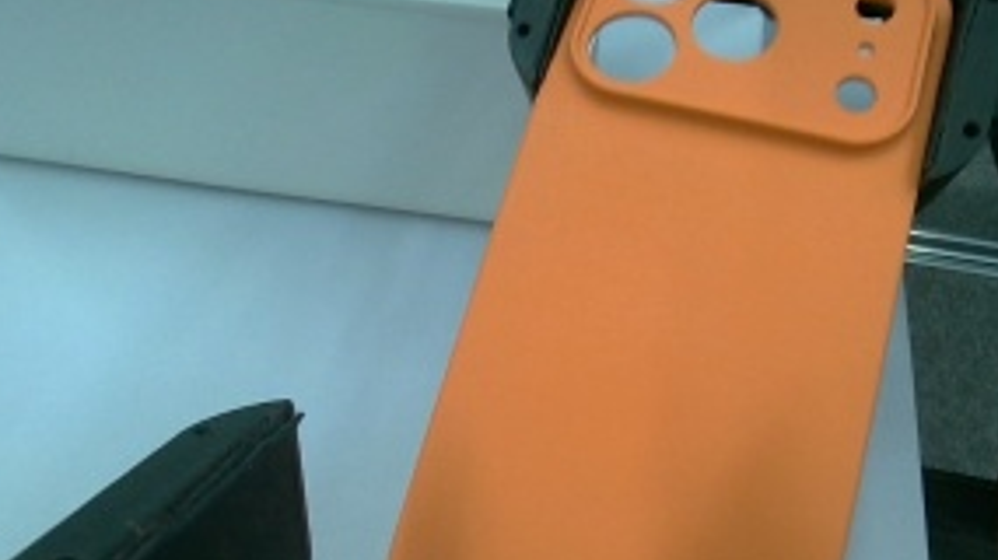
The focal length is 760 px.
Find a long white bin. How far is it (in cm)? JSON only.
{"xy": [187, 71], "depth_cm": 26.3}
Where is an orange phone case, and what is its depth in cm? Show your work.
Location: (674, 365)
Edge pixels: (482, 279), (879, 364)
Apparent size = √((879 - 482)² + (364 - 279)²) = 406 px
Actual size ≈ 7.2 cm
Depth = focal length · actual size / apparent size = 760 · 7.2 / 406 = 13.5 cm
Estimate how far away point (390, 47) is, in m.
0.24
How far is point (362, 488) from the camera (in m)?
0.23
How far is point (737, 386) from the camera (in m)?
0.13
